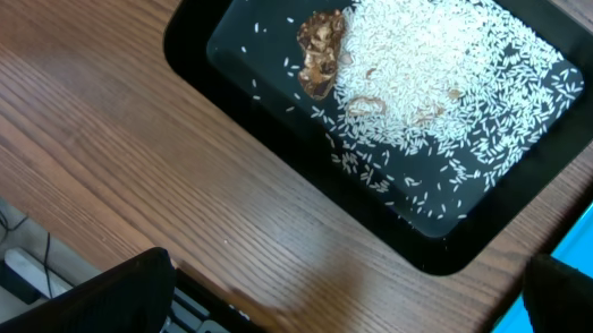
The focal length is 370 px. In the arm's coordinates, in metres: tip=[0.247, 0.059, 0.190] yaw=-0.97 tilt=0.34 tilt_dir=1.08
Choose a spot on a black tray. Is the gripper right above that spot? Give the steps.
Black tray: pixel (438, 244)
Going straight down, the gripper lands at: (390, 146)
Error right in the image: about 0.040 m
Error up in the image: about -0.076 m
Image right, in the arm's axes = (cos(yaw), sin(yaw)) = (cos(-0.97), sin(-0.97)) = (0.565, -0.825)
Image up, in the arm's axes = (-sin(yaw), cos(yaw)) = (0.825, 0.565)
Move = error right * image right + error up * image up = 0.040 * (0.565, -0.825) + (-0.076) * (0.825, 0.565) = (-0.040, -0.076) m
Goal = tip + move = (0.247, 0.059) + (-0.040, -0.076) = (0.207, -0.017) m
Distance to move = sqrt((-0.040)^2 + (-0.076)^2) = 0.086 m
Lined up (within 0.02 m)? 0.086 >= 0.02, so no
